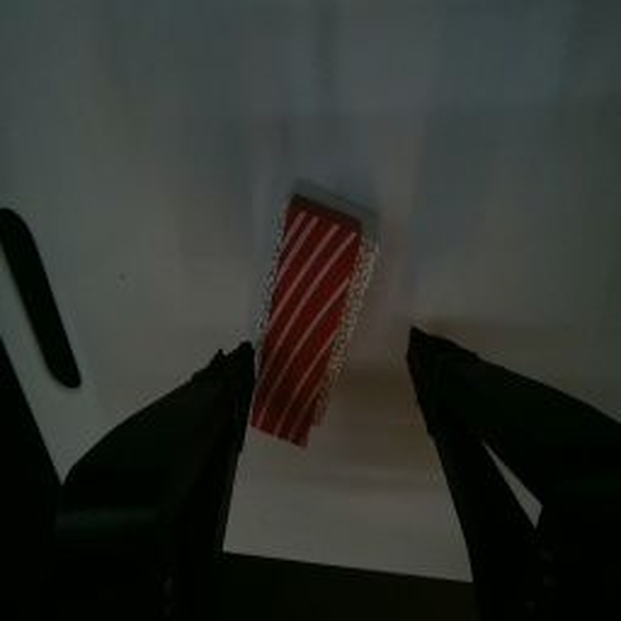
Question: Compute the depth of the white board at x=246, y=122 in camera coordinates. I need it in cm. No need to be exact. Answer in a sentence.
Answer: The depth is 15 centimeters.

Question: Who's closer to the camera, pixel x=471, y=129 or pixel x=115, y=154? Tell me briefly.
Answer: Pixel x=471, y=129, I think.

Question: Judging by depth only, is pixel x=571, y=35 nearer to the viewer than pixel x=314, y=542? (Y/N)
Answer: Y

Question: Tell me the distance from the viewpoint to pixel x=440, y=513. I need it in cm. No need to be exact. Answer in a sentence.
Answer: It's roughly 20 centimeters from the lens.

Question: Depth estimate for pixel x=78, y=428, please. I need it in cm. No need to be exact. Answer in a sentence.
Answer: The depth is 22 centimeters.

Question: Please tell me the depth of pixel x=187, y=345 as seen from the camera. I need it in cm. No need to be exact. Answer in a sentence.
Answer: The camera is 19 centimeters from pixel x=187, y=345.

